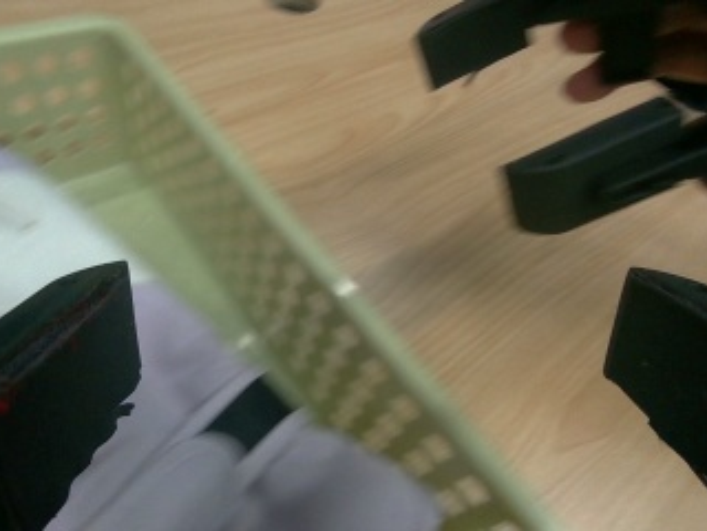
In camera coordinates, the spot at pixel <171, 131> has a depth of 0.210 m.
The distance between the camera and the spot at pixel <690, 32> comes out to 0.161 m.
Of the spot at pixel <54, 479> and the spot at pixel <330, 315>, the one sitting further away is the spot at pixel <330, 315>.
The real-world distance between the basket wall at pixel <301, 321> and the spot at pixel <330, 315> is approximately 0.024 m.
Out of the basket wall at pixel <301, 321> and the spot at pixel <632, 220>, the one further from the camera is the spot at pixel <632, 220>.
